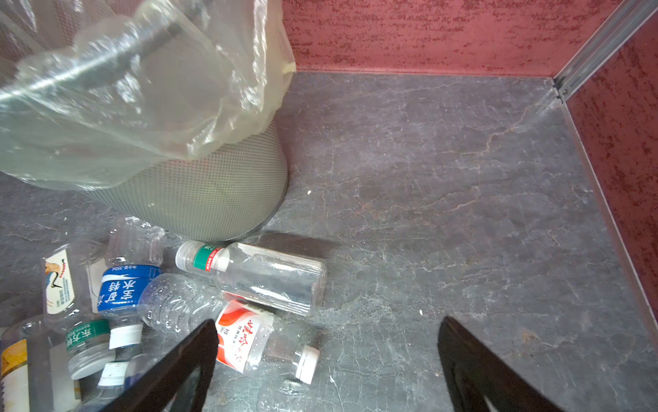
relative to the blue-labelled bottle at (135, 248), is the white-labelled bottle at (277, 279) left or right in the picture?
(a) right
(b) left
(a)
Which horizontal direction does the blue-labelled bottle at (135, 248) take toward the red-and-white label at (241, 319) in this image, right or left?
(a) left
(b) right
(b)
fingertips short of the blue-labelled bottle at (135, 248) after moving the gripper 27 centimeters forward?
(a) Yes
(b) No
(b)
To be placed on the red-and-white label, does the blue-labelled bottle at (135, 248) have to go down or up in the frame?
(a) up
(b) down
(b)
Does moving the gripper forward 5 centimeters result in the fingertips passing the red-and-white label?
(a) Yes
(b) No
(b)
